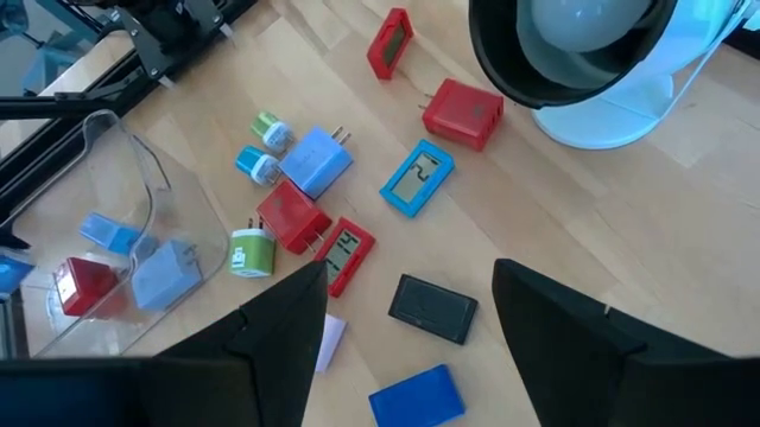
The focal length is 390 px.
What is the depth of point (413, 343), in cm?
30.4
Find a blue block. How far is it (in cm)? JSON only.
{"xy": [168, 274], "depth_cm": 36.8}
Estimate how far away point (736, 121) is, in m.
0.282
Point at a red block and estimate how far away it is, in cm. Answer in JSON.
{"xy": [463, 113], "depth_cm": 32.9}
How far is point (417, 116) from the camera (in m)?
0.375
